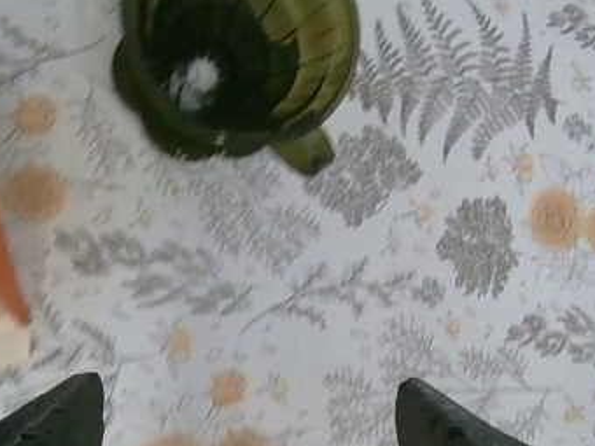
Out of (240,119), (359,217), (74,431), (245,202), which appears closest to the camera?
(74,431)

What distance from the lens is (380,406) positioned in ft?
1.304

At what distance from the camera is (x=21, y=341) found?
326 millimetres

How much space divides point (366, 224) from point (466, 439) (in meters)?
0.303

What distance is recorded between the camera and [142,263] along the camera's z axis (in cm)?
35.4

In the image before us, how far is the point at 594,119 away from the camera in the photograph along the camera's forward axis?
469mm

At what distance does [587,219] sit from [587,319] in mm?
66

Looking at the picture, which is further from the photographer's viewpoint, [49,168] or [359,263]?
[359,263]

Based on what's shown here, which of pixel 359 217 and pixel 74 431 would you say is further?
pixel 359 217

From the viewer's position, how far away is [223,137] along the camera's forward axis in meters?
0.291

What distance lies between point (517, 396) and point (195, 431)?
20.9 centimetres

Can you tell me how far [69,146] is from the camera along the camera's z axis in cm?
34.6

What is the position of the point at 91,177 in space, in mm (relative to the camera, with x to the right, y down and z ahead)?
(-106, -23, 348)

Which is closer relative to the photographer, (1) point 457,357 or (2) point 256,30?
(2) point 256,30

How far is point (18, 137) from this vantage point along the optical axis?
337mm

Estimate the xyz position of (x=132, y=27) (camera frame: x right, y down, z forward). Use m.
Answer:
(-0.067, -0.078, 0.281)

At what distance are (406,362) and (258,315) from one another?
9.8cm

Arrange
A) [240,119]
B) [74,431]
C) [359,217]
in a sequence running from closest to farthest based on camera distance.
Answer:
1. [74,431]
2. [240,119]
3. [359,217]

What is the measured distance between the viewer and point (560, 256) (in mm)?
452

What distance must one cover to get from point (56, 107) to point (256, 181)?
111 millimetres

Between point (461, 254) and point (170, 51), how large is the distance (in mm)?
208

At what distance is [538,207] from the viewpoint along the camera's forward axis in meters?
0.448

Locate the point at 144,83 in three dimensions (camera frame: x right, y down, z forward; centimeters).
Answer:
(-6.2, -5.6, 28.0)
